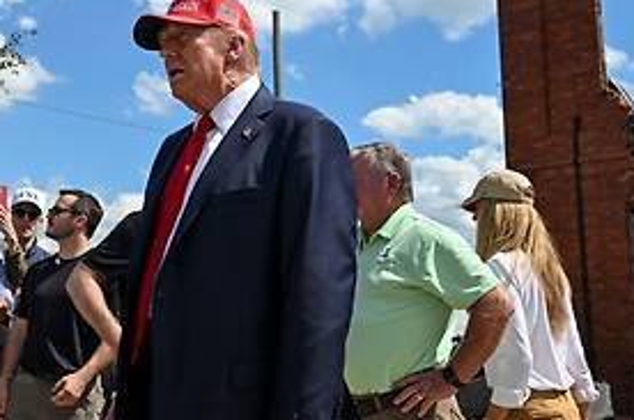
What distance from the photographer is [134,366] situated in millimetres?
3191

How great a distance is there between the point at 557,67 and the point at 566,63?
6.4 inches

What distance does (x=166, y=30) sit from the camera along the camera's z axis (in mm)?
3280

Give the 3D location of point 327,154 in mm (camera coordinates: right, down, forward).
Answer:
(25, -148, 3026)

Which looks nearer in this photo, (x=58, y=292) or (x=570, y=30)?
(x=58, y=292)

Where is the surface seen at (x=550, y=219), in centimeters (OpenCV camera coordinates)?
(371, 12, 1903)

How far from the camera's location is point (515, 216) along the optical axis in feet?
16.7

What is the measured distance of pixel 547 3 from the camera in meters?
19.4

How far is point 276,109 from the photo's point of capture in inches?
124

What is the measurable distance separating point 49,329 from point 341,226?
11.1ft

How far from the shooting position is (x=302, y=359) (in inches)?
110

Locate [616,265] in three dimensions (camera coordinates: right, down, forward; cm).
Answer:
(457, 81, 1840)

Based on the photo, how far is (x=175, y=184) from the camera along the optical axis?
3.27 meters

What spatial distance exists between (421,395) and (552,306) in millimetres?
944

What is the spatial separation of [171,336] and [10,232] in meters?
5.19

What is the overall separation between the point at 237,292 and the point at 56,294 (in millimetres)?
3336

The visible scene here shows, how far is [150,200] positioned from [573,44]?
16689mm

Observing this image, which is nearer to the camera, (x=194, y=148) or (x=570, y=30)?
(x=194, y=148)

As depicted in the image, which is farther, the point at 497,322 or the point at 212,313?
the point at 497,322

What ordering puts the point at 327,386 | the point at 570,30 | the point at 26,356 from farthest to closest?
the point at 570,30 → the point at 26,356 → the point at 327,386

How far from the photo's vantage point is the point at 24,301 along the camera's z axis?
6.13m

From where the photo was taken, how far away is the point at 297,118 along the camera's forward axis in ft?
10.2

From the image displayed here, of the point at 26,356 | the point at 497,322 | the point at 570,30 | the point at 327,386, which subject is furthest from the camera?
the point at 570,30
